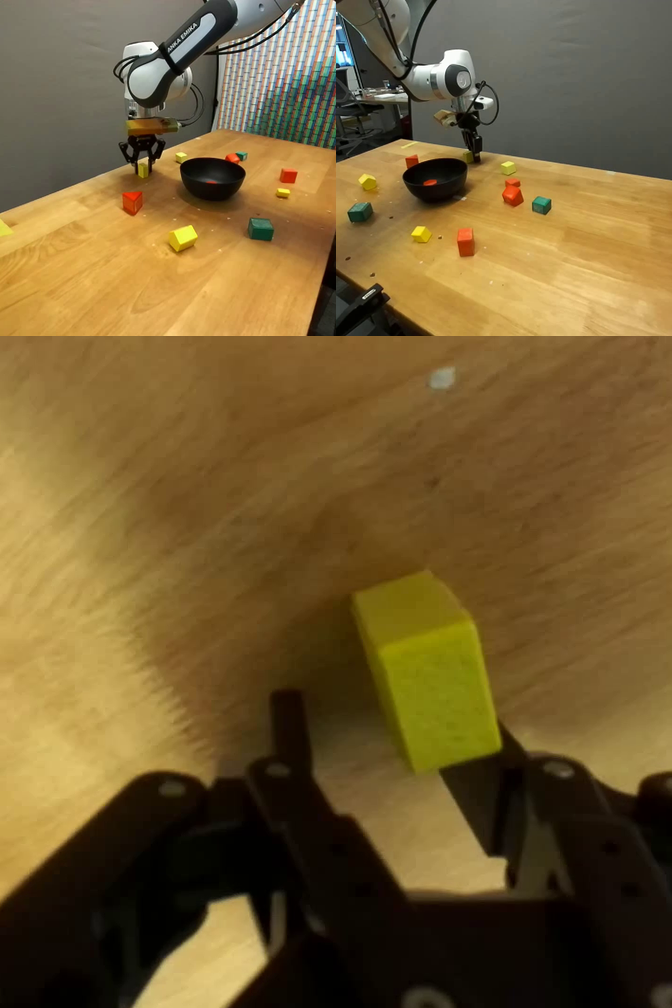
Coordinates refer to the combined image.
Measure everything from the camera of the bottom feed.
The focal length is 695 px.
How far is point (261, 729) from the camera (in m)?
0.170
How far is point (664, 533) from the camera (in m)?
0.150
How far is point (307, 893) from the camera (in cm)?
8.8
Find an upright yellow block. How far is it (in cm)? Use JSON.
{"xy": [442, 691], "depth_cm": 12.7}
